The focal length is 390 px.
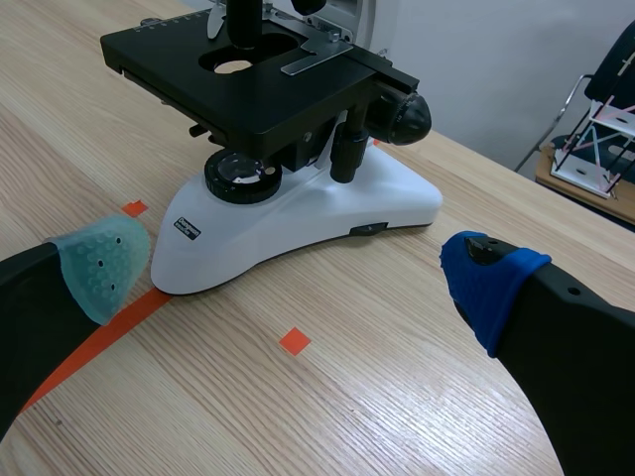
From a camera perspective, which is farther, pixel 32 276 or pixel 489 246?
pixel 489 246

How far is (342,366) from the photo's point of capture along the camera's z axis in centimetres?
31.8

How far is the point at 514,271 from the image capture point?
8.8cm

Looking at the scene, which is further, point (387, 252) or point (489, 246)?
point (387, 252)

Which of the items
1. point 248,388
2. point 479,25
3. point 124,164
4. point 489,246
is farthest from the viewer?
point 479,25

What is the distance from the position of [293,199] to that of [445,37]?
3.893 ft

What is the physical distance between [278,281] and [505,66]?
4.006 feet

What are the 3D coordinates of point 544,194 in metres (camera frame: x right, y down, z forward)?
(0.293, -0.055, 0.513)

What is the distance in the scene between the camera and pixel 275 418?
0.283 m

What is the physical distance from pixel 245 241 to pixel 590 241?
0.415 meters

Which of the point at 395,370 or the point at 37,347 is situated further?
the point at 395,370

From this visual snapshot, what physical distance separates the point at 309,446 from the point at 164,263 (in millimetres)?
180

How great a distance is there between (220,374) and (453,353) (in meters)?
0.199

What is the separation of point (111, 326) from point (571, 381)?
1.059 feet

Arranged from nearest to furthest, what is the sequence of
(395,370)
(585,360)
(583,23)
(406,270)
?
(585,360), (395,370), (406,270), (583,23)

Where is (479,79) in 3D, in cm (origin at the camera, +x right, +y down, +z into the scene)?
(52.3, -52.5, 129.3)

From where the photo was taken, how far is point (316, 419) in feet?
0.943

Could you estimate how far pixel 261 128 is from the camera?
20.0 cm

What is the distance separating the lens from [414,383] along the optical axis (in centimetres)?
31.7

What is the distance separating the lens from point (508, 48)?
1.196 meters

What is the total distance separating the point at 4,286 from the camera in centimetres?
7.2

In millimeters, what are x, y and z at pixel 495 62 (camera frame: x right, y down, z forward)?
(553, -559, 1238)

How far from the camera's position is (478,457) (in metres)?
0.287
